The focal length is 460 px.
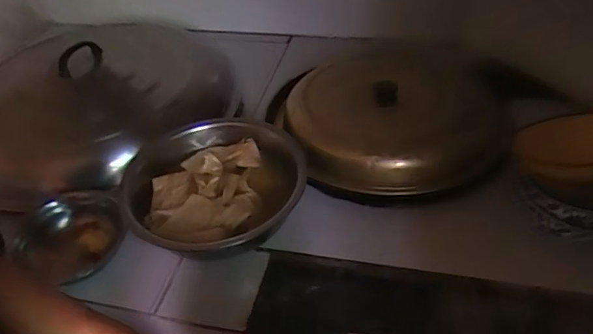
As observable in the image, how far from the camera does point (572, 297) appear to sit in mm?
600

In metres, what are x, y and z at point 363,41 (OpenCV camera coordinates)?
(0.153, -0.287, 1.049)

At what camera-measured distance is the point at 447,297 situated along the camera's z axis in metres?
0.629

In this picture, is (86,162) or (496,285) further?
(86,162)

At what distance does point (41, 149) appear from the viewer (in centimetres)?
85.9

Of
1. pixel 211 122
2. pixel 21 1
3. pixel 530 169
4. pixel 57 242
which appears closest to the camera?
pixel 530 169

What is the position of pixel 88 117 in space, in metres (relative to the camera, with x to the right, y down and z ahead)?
(-0.392, -0.094, 0.866)

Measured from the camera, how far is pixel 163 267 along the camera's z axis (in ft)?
2.263

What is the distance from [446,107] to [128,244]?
22.85 inches

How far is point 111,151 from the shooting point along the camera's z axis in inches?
33.34

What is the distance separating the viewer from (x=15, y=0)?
1451mm

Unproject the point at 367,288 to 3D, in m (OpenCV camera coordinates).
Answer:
(0.101, 0.170, 0.647)

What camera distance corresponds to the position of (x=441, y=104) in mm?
838

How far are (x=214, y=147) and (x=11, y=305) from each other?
507mm

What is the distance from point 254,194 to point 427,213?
0.897ft

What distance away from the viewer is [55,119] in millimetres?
871

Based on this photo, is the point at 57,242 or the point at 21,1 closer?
the point at 57,242

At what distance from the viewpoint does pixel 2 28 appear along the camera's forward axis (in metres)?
1.532

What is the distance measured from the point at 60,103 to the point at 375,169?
613 millimetres

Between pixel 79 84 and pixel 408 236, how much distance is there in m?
0.700

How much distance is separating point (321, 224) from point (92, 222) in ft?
1.206

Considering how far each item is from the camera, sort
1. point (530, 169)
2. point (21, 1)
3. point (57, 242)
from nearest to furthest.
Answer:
point (530, 169), point (57, 242), point (21, 1)

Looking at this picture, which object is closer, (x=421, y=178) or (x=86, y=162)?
(x=421, y=178)
